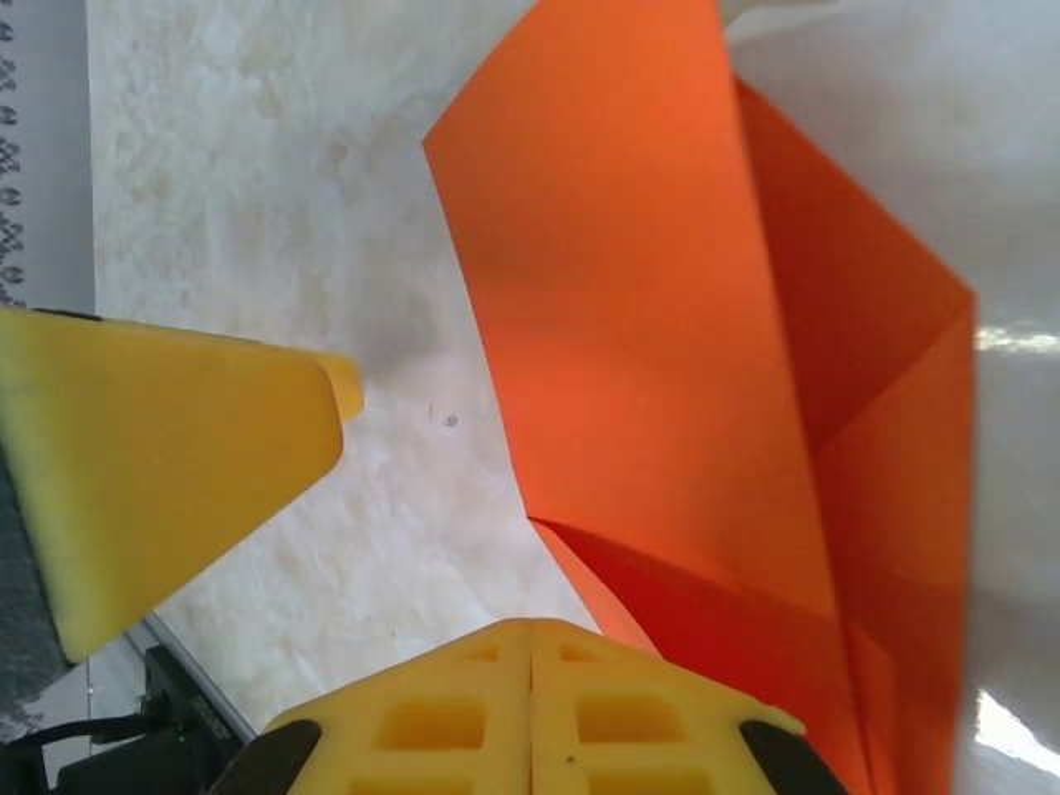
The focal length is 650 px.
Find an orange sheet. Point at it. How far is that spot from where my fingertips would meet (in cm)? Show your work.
Where the fingertips would meet: pixel (534, 650), depth ≈ 9.3 cm
Orange sheet: pixel (731, 355), depth ≈ 11.8 cm
Forward = object depth − fingertip depth = 11.8 − 9.3 = 2.5 cm
Right of the fingertips ≈ 3.6 cm
Down from the fingertips ≈ -4.4 cm
Distance = √(forward² + right² + down²) = √(2.5² + 3.6² + (-4.4)²) = 6.2 cm
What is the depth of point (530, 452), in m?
0.163
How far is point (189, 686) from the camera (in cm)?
34.9
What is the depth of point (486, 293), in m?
0.162
